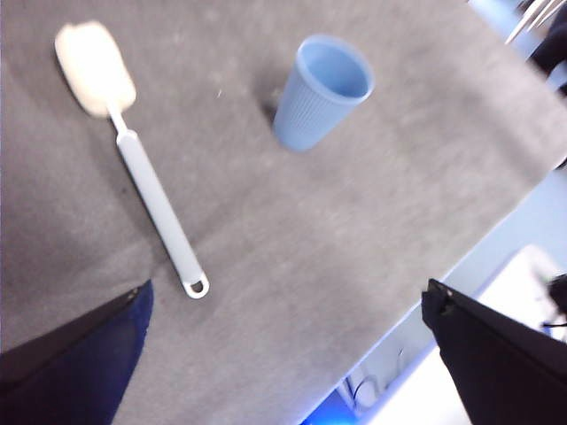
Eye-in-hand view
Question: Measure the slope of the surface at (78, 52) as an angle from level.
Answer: around 24 deg

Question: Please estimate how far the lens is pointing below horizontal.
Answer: around 55 deg

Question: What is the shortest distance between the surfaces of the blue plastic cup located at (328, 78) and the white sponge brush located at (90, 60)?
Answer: around 135 millimetres

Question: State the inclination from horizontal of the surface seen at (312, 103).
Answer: around 77 deg

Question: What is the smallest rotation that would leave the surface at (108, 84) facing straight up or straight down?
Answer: around 42 deg

